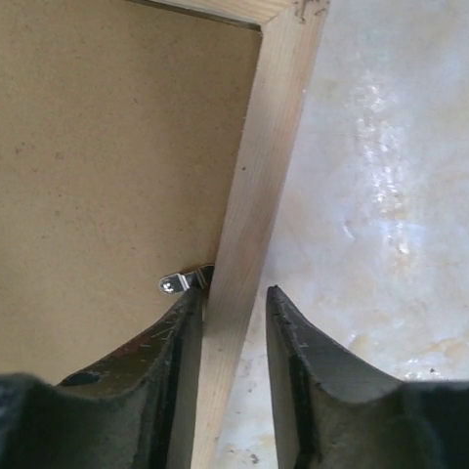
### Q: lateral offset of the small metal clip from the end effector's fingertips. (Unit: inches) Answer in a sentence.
That's 0.9 inches to the left.

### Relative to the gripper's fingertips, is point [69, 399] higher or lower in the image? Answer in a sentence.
Point [69, 399] is lower in the image.

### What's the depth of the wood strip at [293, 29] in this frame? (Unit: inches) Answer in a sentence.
The depth is 4.9 inches.

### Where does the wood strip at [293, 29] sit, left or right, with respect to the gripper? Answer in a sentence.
Pretty sure it's right.

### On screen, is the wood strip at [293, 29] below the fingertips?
No.

